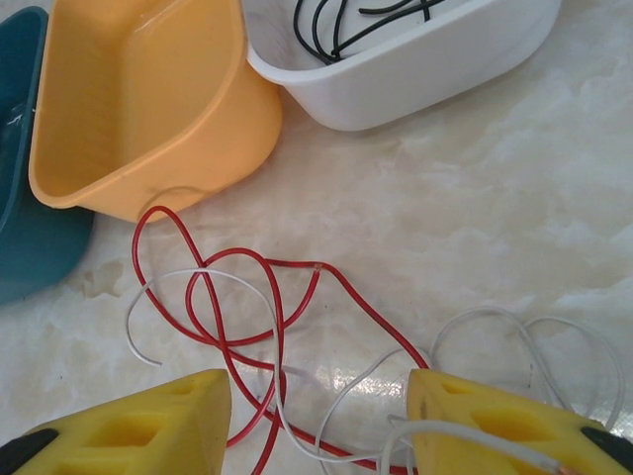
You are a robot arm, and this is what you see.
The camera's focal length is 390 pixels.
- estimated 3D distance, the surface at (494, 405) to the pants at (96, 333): pants not visible
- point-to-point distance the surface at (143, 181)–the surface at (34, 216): 9.6 centimetres
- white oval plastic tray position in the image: (397, 100)
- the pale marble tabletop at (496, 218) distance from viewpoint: 18.3 centimetres
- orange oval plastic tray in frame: true
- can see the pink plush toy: false
